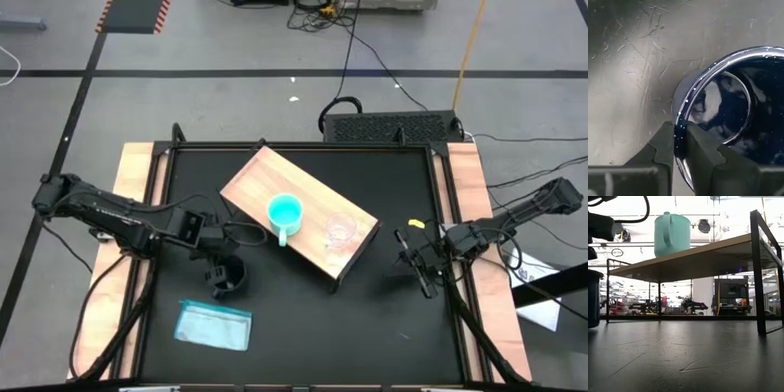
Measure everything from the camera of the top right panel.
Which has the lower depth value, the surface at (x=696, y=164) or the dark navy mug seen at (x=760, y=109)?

The surface at (x=696, y=164).

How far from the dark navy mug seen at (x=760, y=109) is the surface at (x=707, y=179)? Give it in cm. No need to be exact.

12 centimetres.

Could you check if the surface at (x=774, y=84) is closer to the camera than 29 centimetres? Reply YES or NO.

YES.

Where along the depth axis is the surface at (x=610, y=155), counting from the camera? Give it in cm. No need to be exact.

18 centimetres.

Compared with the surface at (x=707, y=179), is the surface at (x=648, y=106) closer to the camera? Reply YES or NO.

NO.

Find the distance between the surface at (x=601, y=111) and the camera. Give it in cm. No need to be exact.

18 centimetres.

